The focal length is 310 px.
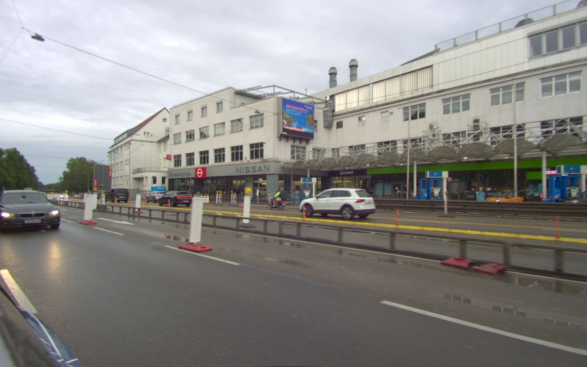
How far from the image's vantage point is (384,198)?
15406mm

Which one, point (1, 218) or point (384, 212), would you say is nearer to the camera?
point (1, 218)

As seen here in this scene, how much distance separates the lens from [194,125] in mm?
52054

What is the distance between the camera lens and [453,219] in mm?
16376

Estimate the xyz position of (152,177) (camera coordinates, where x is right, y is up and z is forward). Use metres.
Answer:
(-28.85, 1.00, 64.45)

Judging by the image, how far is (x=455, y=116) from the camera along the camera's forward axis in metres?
33.4

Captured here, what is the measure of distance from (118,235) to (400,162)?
1116 inches

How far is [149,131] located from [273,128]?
4697 centimetres

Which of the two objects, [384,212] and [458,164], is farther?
[458,164]

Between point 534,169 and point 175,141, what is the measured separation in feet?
177

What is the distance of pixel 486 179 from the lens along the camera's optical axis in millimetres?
30978

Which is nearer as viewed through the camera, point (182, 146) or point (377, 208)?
point (377, 208)

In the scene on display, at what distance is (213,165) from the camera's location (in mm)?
48074

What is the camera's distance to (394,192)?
126 feet

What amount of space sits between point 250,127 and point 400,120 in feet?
65.4

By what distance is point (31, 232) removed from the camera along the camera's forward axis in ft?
34.6

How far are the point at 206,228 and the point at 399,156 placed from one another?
80.0 feet

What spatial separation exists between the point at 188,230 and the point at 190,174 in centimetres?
4312

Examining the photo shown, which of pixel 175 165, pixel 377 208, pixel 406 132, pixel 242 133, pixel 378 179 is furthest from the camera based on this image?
pixel 175 165

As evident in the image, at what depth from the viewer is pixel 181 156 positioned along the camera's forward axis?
5892 centimetres

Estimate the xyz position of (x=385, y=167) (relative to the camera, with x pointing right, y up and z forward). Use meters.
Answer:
(12.51, 1.89, 39.26)

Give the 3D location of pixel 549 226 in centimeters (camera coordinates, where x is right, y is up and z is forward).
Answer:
(1099, -181, 1288)

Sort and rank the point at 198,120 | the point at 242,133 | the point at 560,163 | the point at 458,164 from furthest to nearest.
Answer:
the point at 198,120
the point at 242,133
the point at 458,164
the point at 560,163
